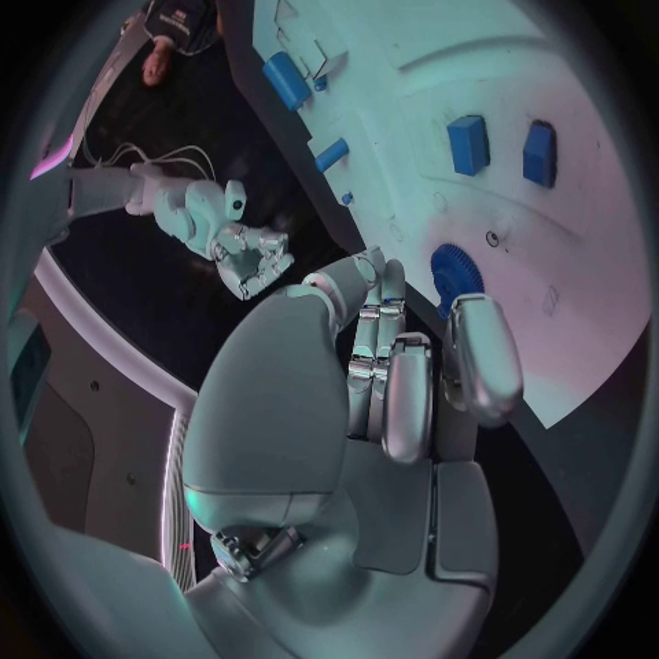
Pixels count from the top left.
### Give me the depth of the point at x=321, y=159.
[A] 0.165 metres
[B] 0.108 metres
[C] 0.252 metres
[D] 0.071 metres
A

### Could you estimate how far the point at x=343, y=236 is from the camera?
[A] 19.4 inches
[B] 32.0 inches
A

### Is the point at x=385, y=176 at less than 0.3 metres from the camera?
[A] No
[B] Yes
B

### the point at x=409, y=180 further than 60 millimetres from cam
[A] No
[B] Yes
B

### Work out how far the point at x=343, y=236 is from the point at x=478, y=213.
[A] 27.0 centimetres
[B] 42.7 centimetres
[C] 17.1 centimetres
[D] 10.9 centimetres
B

